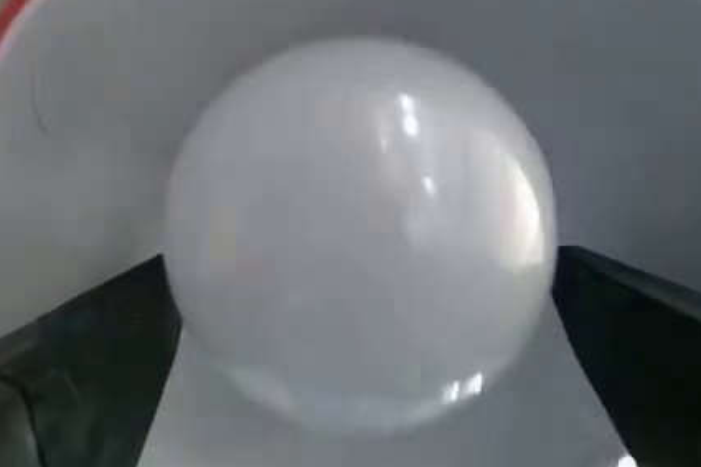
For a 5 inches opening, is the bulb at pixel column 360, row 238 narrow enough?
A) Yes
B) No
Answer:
A)
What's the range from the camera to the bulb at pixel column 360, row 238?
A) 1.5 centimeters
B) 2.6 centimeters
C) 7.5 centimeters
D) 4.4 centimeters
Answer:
C)
